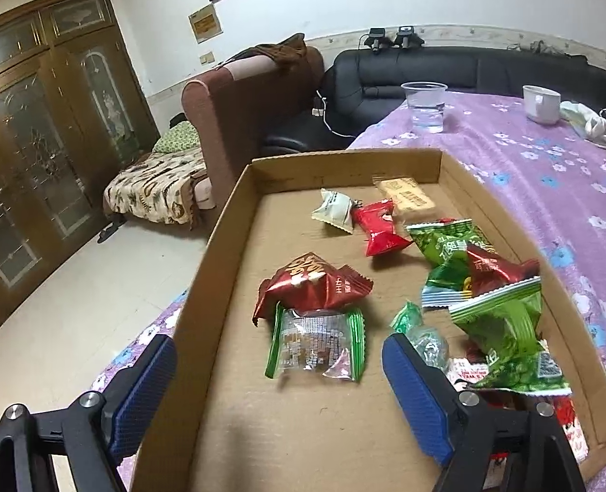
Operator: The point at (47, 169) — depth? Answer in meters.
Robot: 1.892m
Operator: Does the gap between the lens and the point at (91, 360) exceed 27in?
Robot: Yes
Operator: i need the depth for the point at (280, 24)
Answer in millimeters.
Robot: 1652mm
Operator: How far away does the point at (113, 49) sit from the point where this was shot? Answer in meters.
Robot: 2.142m
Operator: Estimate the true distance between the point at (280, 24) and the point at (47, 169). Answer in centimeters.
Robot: 230.6cm
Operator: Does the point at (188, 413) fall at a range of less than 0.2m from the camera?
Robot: Yes
